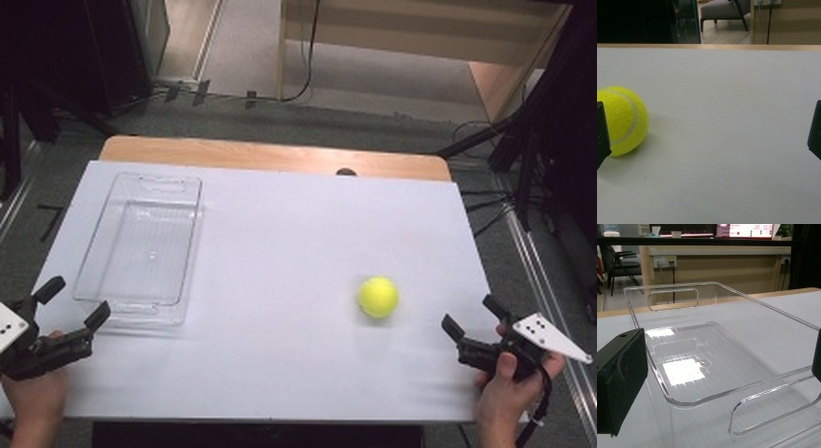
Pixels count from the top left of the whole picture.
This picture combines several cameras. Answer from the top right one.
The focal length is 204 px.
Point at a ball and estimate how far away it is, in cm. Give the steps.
Position in the image: (622, 116)
Endpoints: (603, 87), (637, 146)
Span in the image = √((637 - 603)² + (146 - 87)²) = 68 px
Physical span ≈ 6.1 cm
Distance = focal length · physical span / span in the image = 204 · 6.1 / 68 = 18.3 cm
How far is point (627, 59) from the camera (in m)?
0.468
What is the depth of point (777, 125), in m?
0.204
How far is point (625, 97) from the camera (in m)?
0.182
